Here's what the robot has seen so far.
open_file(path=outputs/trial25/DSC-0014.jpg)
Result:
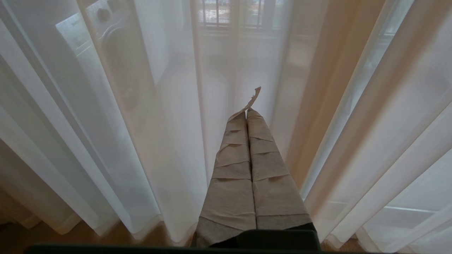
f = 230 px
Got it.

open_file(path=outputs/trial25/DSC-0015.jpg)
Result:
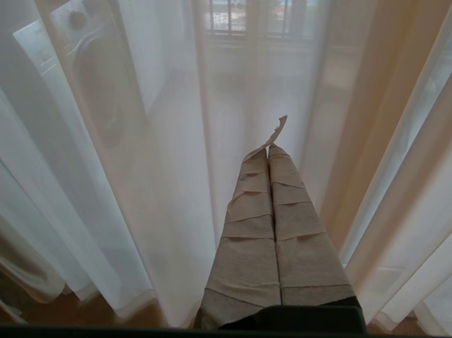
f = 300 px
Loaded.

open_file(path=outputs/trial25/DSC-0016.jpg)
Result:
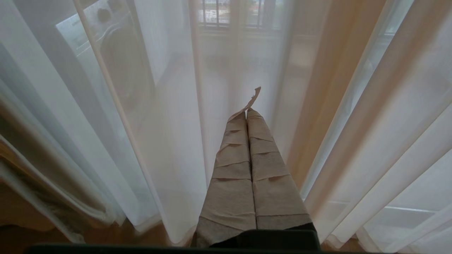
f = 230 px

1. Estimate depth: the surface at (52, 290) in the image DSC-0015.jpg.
1081 millimeters
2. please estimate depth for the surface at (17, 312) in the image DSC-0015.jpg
1104 millimeters
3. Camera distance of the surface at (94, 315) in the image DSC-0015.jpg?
1104 millimeters
